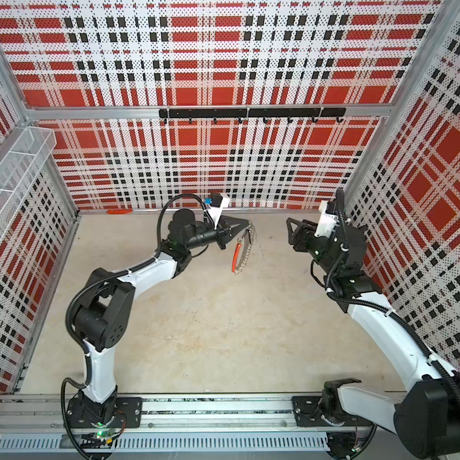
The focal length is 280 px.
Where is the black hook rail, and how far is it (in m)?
(264, 113), 0.904 m
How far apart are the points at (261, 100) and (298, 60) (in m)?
0.14
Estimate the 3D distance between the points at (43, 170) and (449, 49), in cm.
131.4
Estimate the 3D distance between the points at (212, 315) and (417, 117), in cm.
88.0
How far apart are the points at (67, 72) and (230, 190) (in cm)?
73.1
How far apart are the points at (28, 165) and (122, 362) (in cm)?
62.8
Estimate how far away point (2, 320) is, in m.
0.83
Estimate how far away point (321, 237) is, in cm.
68.8
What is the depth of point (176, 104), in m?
0.93
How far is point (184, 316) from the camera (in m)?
0.93
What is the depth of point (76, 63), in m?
0.82
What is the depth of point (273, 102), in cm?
92.0
